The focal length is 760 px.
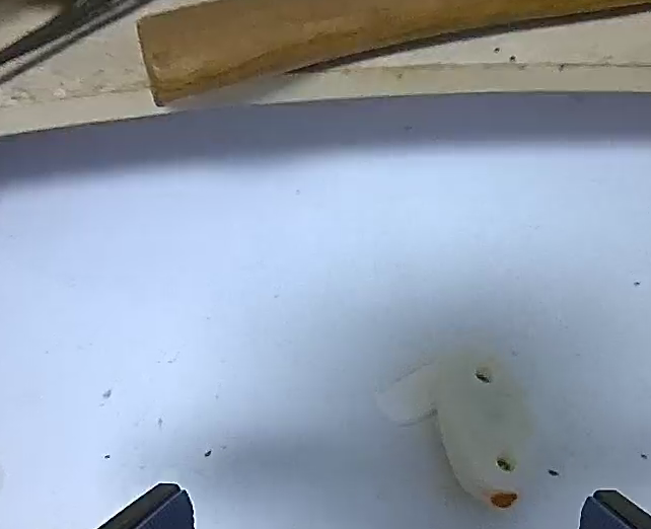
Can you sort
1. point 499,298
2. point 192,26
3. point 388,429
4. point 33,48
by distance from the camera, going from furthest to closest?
1. point 499,298
2. point 388,429
3. point 33,48
4. point 192,26

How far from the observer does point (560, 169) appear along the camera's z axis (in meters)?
0.309

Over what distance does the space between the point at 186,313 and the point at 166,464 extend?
0.188ft

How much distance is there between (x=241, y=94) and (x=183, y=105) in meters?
0.018

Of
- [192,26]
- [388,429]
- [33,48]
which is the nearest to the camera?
[192,26]

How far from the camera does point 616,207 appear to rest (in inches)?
11.74

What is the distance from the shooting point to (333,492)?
234mm

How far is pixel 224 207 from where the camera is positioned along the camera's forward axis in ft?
0.978

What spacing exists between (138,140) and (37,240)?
0.206 feet

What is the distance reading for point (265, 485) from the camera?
23.5 cm

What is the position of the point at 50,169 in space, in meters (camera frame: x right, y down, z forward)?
(-0.119, -0.042, 0.311)

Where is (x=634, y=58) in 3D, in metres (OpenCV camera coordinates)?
(0.100, -0.070, 0.228)

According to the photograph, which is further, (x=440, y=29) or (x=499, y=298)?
(x=499, y=298)

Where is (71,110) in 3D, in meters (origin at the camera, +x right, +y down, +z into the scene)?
(-0.078, -0.048, 0.222)

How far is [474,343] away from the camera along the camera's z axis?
0.264 metres

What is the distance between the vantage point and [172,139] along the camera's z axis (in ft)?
1.045

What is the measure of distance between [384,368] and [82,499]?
4.42 inches

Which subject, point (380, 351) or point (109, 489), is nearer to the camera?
point (109, 489)

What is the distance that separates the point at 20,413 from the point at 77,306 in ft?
0.152

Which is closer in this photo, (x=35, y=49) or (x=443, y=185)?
(x=35, y=49)

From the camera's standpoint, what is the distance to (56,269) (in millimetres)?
283

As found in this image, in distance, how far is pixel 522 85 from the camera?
230 millimetres

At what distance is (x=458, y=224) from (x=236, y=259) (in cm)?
8.7
